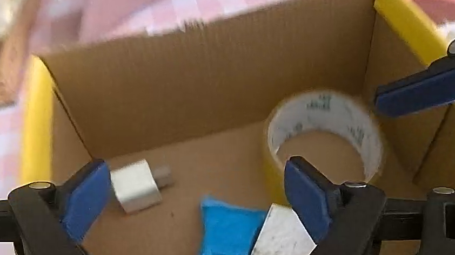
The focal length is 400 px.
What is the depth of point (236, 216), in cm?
24.7
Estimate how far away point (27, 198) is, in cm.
8.7
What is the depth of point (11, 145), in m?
0.335
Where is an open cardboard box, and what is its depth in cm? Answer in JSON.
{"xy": [213, 62], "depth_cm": 26.1}
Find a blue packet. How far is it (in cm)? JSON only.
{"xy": [225, 239], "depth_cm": 23.4}
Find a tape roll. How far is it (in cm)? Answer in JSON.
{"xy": [324, 134], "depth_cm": 29.9}
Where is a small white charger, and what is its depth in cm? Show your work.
Position in the image: (139, 184)
Edge pixels: (135, 162), (151, 206)
Size in the image = sqrt((151 - 135)^2 + (206 - 162)^2) = 47 px
Physical size ≈ 3.3 cm
Depth = focal length * physical size / size in the image = 400 * 3.3 / 47 = 28.1 cm
